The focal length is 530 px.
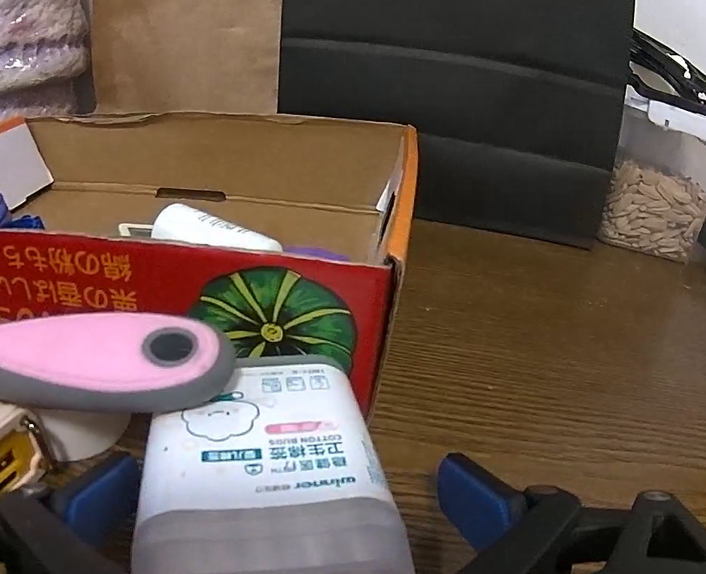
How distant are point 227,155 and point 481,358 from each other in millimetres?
243

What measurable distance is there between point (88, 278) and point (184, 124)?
23.5cm

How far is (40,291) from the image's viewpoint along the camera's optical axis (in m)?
0.178

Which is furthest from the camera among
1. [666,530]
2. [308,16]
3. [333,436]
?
[308,16]

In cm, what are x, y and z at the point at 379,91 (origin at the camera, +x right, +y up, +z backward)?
(2.2, 14.0, -35.9)

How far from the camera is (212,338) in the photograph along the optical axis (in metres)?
0.136

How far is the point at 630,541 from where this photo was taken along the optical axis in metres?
0.070

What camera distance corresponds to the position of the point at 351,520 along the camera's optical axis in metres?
0.107

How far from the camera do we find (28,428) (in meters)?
0.141

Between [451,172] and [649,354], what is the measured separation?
190mm

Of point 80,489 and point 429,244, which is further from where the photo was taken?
point 429,244

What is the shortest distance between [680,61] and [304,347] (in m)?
0.390

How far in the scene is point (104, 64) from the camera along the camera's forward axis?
43.6 centimetres

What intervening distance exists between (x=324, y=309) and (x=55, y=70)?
410 mm

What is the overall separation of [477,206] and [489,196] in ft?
0.041

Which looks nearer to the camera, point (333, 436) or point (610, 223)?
point (333, 436)

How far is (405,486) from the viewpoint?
0.565ft

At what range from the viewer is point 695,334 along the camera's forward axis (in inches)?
11.29

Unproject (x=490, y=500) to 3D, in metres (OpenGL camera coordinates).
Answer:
(0.031, -0.045, -0.105)

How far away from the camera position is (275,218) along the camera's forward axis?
0.367 meters

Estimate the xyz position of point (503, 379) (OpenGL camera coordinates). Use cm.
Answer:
(7.0, -4.1, -23.2)

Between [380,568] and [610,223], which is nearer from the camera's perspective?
[380,568]

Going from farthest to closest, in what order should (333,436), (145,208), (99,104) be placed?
1. (99,104)
2. (145,208)
3. (333,436)
